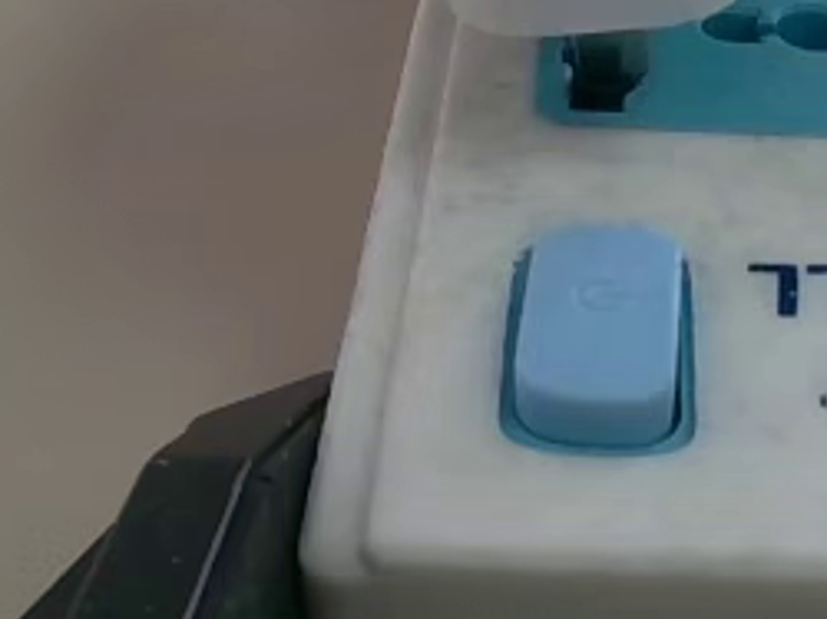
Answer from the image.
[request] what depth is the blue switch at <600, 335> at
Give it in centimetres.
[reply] 8.7
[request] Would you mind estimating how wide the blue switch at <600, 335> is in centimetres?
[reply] 1.2
